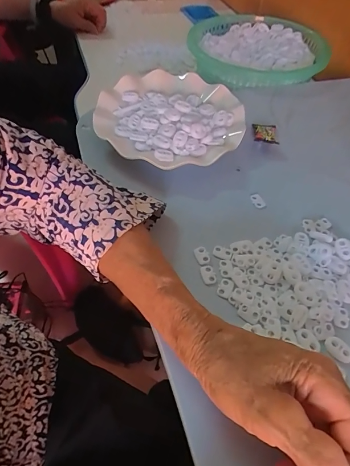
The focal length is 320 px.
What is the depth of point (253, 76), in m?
0.555
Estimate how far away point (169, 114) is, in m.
0.392
